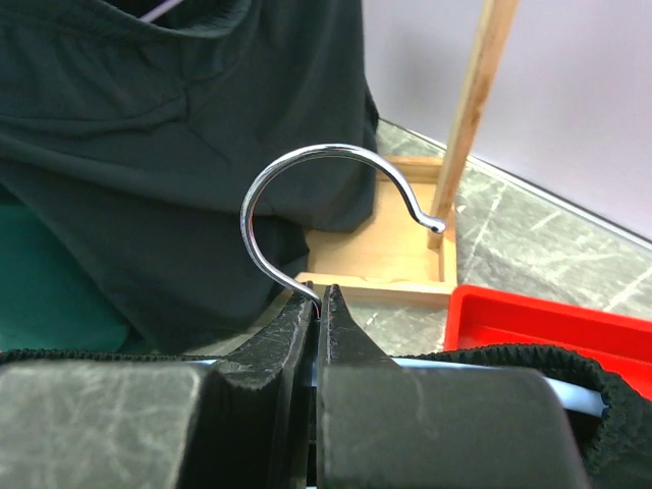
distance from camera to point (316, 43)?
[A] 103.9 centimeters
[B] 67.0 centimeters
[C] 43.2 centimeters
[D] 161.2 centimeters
C
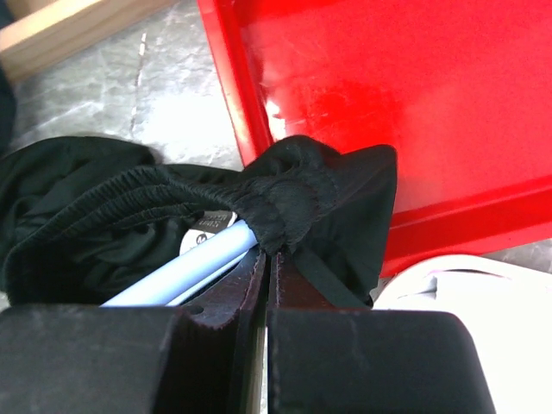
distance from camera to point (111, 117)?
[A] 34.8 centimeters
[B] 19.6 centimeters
A
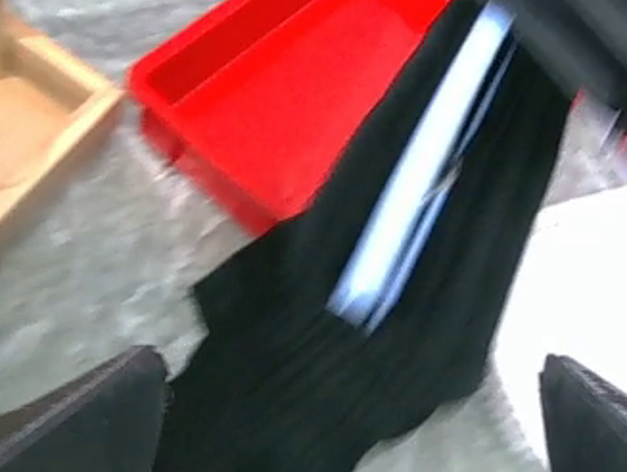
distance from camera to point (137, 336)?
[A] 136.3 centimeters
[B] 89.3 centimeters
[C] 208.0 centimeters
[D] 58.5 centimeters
D
